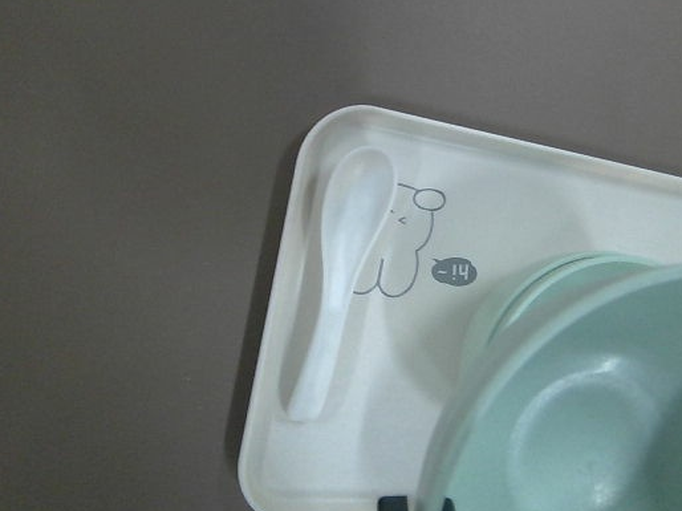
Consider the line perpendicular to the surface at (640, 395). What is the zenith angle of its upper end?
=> about 20°
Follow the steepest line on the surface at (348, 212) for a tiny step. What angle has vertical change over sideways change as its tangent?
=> about 13°
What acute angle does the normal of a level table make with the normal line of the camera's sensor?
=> about 18°
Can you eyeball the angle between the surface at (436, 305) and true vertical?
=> about 90°
